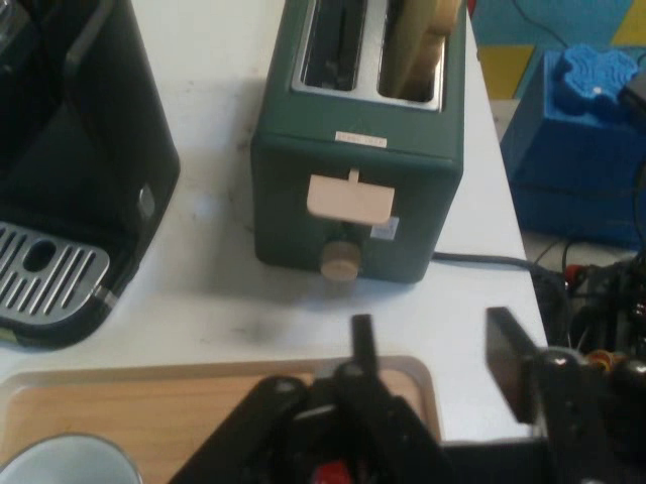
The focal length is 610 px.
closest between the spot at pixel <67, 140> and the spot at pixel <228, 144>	spot at pixel <67, 140>
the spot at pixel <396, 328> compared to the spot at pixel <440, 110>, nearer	spot at pixel <440, 110>
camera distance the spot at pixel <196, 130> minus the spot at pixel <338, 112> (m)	0.189
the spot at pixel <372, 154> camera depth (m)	0.351
